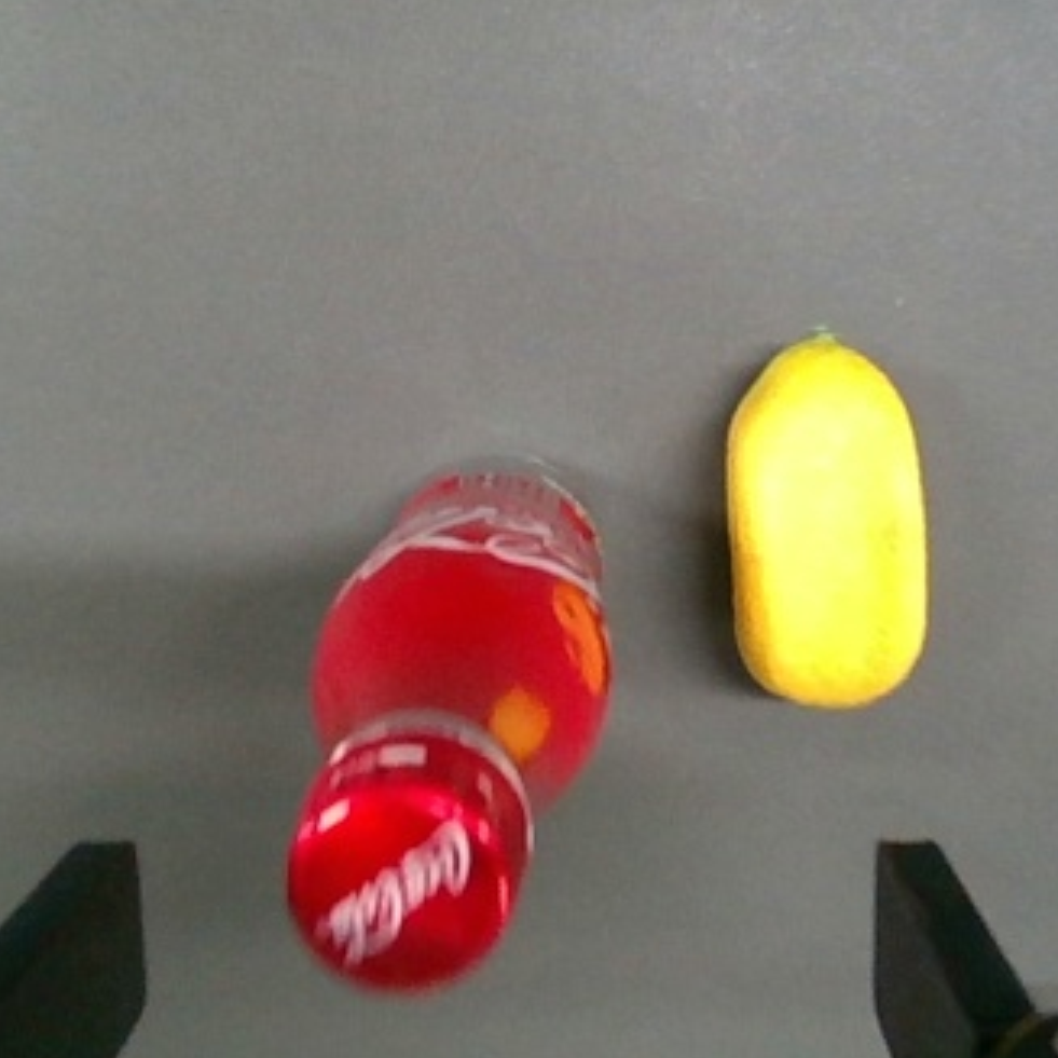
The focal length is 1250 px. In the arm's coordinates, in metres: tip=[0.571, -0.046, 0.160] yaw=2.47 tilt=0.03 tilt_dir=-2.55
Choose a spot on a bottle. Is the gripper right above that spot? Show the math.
Bottle: pixel (444, 723)
Spot straight below the gripper: (493, 866)
Offset right in the picture ~ -0.007 m
Offset up in the picture ~ 0.016 m
Picture right, in the arm's axes = (cos(yaw), sin(yaw)) = (cos(2.47), sin(2.47)) = (-0.783, 0.622)
Picture up, in the arm's axes = (-sin(yaw), cos(yaw)) = (-0.622, -0.783)
Move = offset right * picture right + offset up * picture up = -0.007 * (-0.783, 0.622) + 0.016 * (-0.622, -0.783) = (-0.004, -0.017) m
New position = tip + move = (0.571, -0.046) + (-0.004, -0.017) = (0.567, -0.063) m
Length of the move = sqrt((-0.004)**2 + (-0.017)**2) = 0.017 m
Lined up (within 0.02 m)? 0.017 < 0.02, so yes
